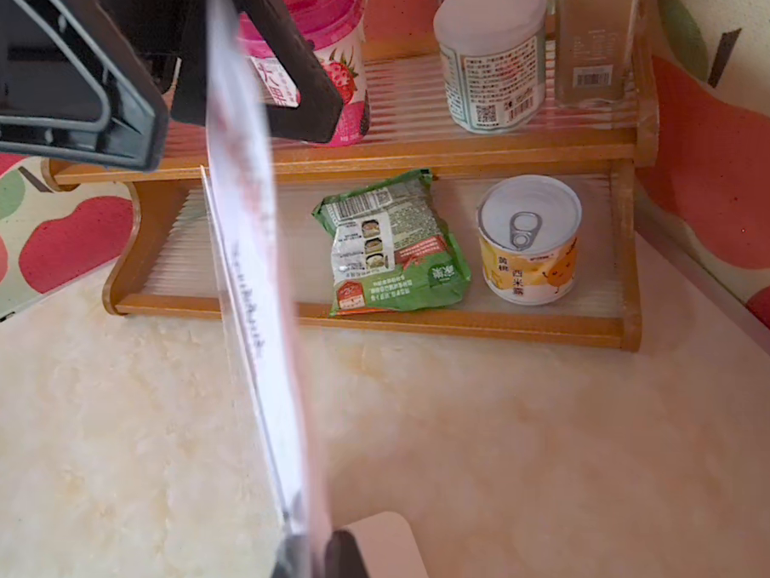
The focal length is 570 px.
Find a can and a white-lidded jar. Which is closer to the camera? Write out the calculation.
Can: pixel (530, 214), depth ≈ 43.8 cm
White-lidded jar: pixel (490, 16), depth ≈ 35.8 cm
Compare the depths: 35.8 < 43.8
Answer: white-lidded jar
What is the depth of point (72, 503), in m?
0.498
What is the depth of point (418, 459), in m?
0.429
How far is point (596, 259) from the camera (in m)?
0.469
